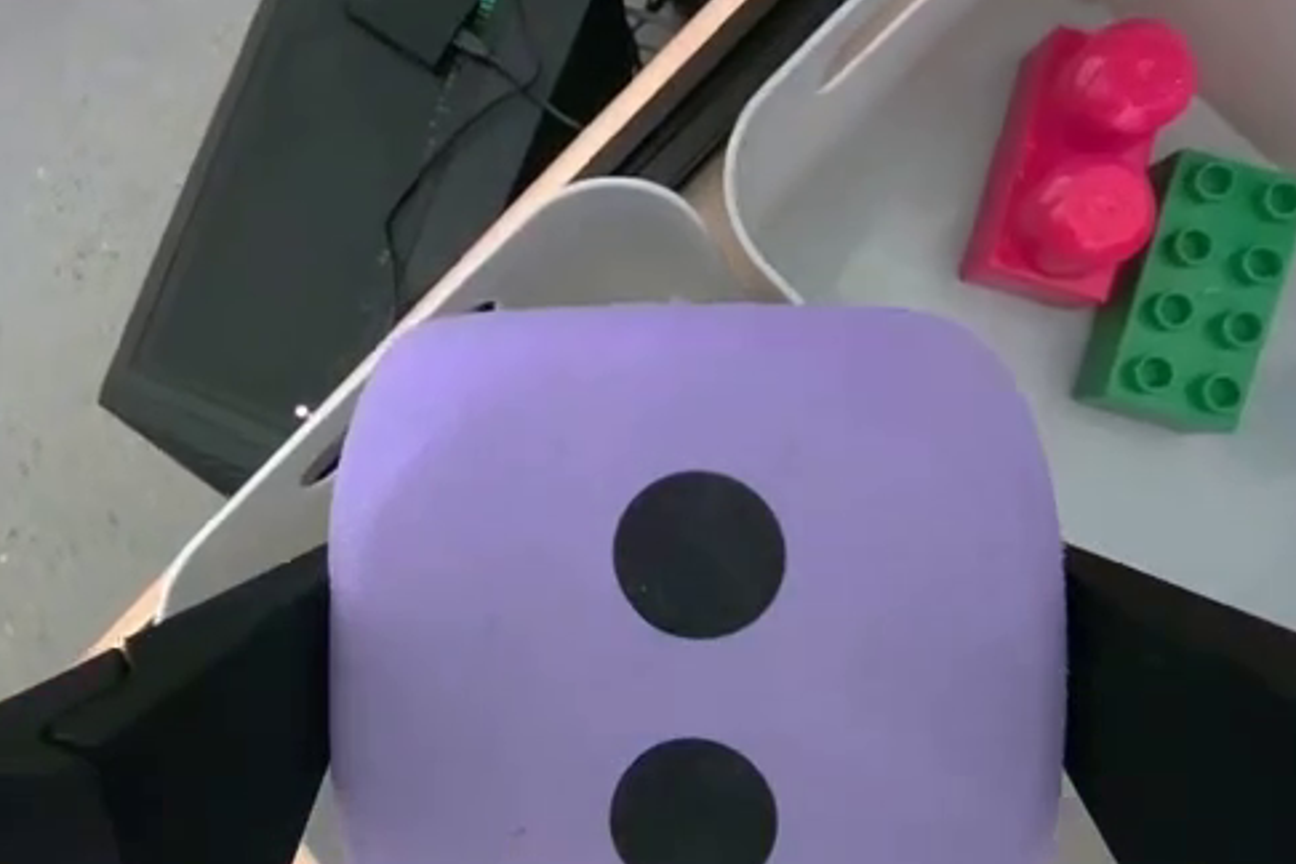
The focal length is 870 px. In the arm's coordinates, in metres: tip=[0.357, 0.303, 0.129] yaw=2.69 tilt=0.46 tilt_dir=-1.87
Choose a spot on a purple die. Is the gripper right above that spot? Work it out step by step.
Purple die: at (697, 590)
Going straight down, the gripper lands at: (676, 562)
Offset right in the image ~ 0.002 m
Offset up in the image ~ -0.001 m
Image right, in the arm's axes = (cos(yaw), sin(yaw)) = (cos(2.69), sin(2.69)) = (-0.900, 0.436)
Image up, in the arm's axes = (-sin(yaw), cos(yaw)) = (-0.436, -0.900)
Move = offset right * image right + offset up * image up = 0.002 * (-0.900, 0.436) + (-0.001) * (-0.436, -0.900) = (-0.001, 0.002) m
Goal = tip + move = (0.357, 0.303) + (-0.001, 0.002) = (0.356, 0.305) m
Distance to move = sqrt((-0.001)**2 + 0.002**2) = 0.002 m
Lined up (within 0.02 m)? 0.002 < 0.02, so yes
